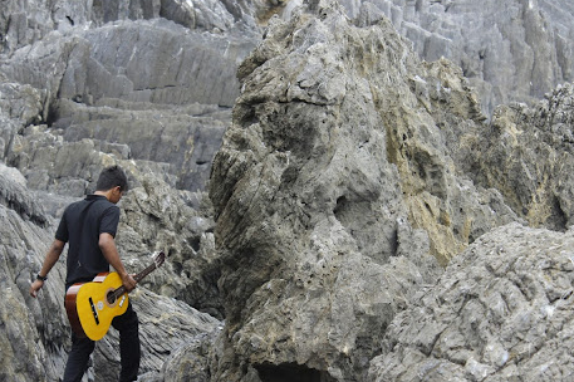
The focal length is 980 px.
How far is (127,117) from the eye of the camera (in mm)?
32824

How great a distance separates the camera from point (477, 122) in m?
19.5

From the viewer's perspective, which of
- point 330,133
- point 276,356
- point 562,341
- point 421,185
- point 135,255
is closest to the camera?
point 562,341

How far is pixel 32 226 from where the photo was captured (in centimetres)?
1434

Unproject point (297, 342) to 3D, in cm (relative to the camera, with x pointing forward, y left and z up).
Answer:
(752, -8, -116)

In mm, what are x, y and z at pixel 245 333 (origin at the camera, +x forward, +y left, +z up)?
(8004, 338, -1164)

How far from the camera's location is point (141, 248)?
60.5 feet

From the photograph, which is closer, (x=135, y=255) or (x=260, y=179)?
(x=260, y=179)

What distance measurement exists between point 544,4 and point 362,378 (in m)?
48.5

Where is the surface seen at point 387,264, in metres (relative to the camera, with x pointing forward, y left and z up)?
(8.37, -0.86, -0.63)

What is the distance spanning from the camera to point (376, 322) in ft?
24.8

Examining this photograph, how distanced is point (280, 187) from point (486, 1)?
4420 centimetres

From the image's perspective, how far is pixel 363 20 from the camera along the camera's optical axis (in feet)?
79.8

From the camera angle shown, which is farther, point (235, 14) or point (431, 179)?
point (235, 14)

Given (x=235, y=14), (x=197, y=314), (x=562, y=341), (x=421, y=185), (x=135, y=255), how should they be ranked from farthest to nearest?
1. (x=235, y=14)
2. (x=135, y=255)
3. (x=197, y=314)
4. (x=421, y=185)
5. (x=562, y=341)

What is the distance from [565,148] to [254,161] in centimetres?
1353

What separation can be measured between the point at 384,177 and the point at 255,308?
1889 millimetres

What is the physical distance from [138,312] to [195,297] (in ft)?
16.5

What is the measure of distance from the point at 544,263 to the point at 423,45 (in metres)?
39.6

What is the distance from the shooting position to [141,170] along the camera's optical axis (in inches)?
1124

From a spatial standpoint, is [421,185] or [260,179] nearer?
[260,179]

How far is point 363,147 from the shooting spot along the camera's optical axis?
932 centimetres

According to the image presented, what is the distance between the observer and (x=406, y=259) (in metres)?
8.48
